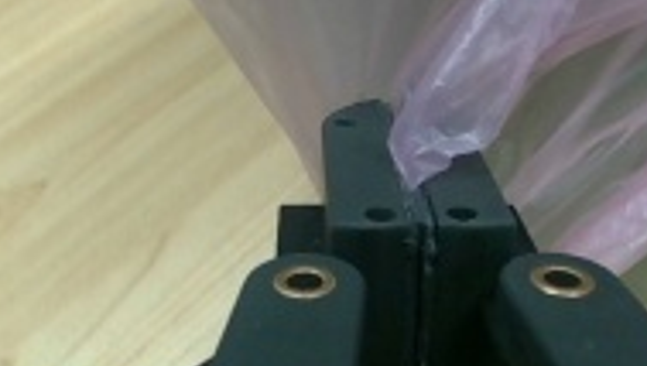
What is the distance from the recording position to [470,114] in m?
0.095

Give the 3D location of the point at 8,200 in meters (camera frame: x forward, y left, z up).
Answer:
(0.288, 0.122, -0.006)

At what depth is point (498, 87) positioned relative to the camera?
9.6 centimetres

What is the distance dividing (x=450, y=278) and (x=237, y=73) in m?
0.239

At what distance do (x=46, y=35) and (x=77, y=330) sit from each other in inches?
6.83

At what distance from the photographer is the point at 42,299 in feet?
0.832

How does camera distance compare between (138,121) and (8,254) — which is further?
(138,121)

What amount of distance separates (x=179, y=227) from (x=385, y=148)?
0.580 ft

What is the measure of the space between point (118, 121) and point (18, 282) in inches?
3.07

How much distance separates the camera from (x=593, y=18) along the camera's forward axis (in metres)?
0.098

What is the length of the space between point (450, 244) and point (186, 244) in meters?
0.186

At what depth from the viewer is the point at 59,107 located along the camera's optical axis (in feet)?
1.042

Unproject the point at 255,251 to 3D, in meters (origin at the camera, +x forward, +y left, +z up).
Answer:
(0.248, 0.023, -0.023)

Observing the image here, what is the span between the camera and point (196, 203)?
0.267 m

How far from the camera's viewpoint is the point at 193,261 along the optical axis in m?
0.250

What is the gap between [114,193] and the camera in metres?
0.278

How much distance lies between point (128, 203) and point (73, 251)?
0.026m

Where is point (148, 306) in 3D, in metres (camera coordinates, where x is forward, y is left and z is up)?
(0.243, 0.057, -0.040)

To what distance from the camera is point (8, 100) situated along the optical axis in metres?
0.329
